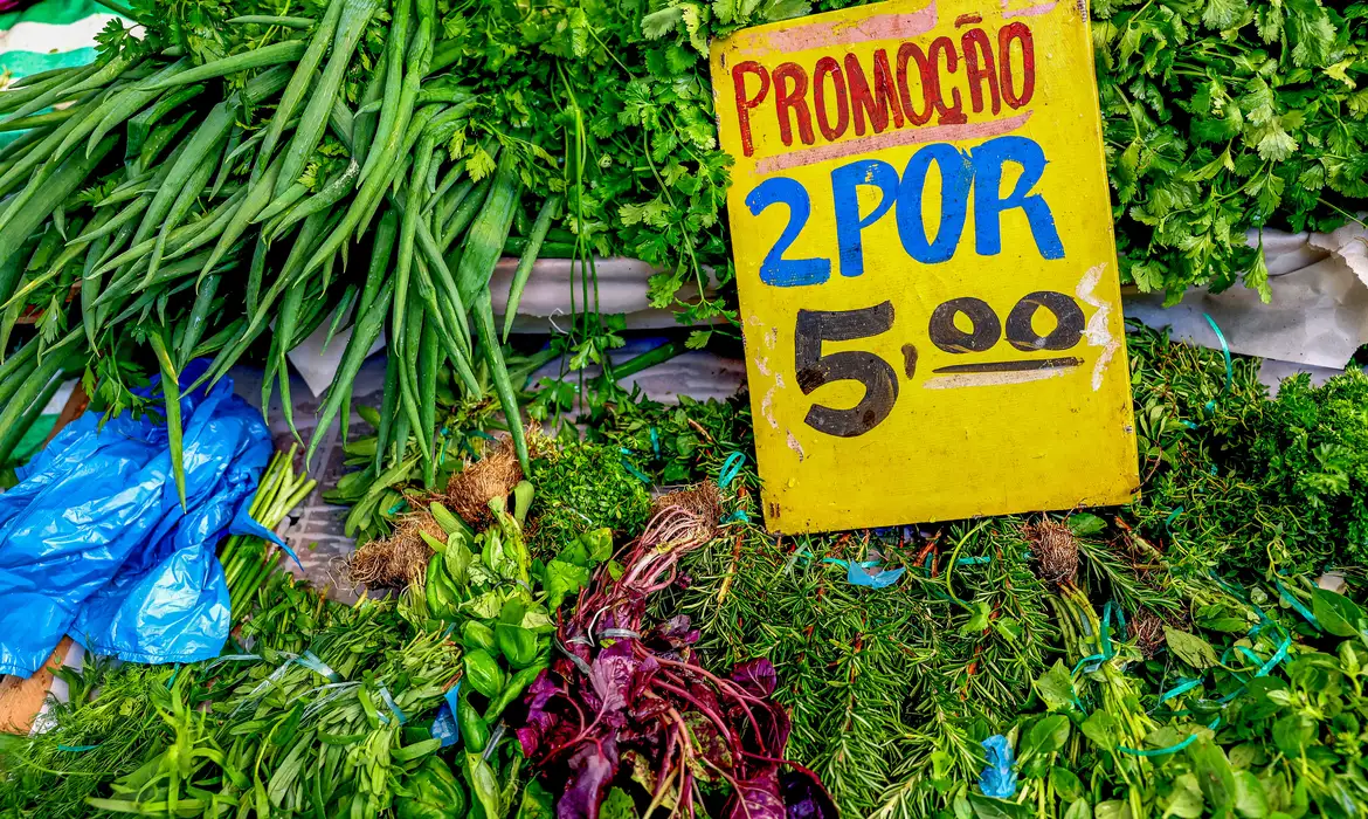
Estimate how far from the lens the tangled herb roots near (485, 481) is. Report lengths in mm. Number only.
684
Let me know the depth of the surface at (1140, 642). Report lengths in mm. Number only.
606
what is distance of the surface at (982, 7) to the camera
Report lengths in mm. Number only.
635
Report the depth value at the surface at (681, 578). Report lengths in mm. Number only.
636
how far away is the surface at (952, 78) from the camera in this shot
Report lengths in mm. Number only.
642
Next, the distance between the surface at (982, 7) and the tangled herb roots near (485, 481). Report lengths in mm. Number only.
474
